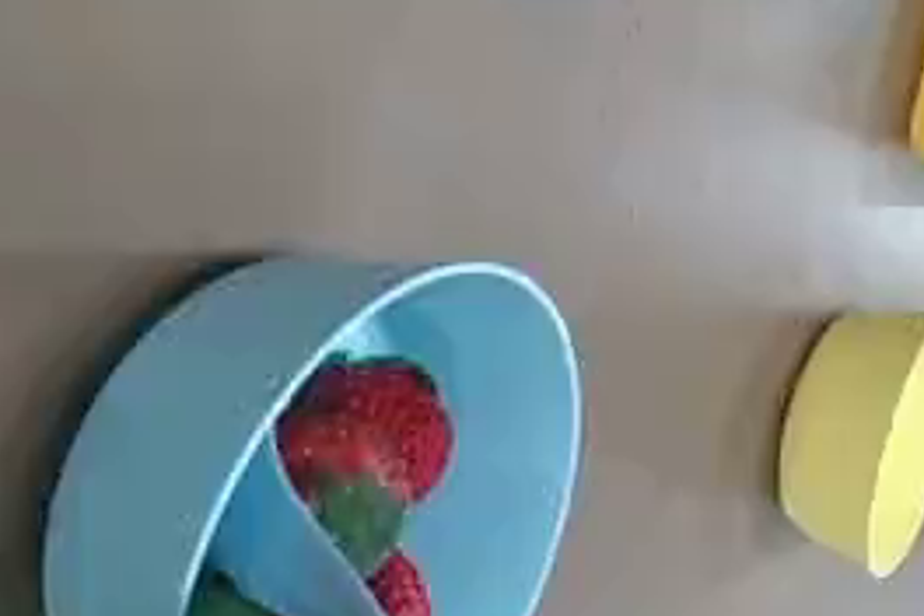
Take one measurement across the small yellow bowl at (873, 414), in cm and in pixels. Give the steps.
Physical size ≈ 10.0 cm
Opposite edges: (834, 549), (901, 313)
Apparent size = √((901 − 834)² + (549 − 313)²) = 245 px
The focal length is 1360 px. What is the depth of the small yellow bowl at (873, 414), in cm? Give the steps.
Depth = focal length × physical size ÷ apparent size = 1360 × 10.0 ÷ 245 = 55.5 cm
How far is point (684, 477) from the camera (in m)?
0.489
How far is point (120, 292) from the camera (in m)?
0.241
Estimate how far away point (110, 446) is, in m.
0.223
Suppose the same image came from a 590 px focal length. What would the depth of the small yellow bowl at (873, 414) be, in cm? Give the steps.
Depth = focal length × physical size ÷ apparent size = 590 × 10.0 ÷ 245 = 24.1 cm
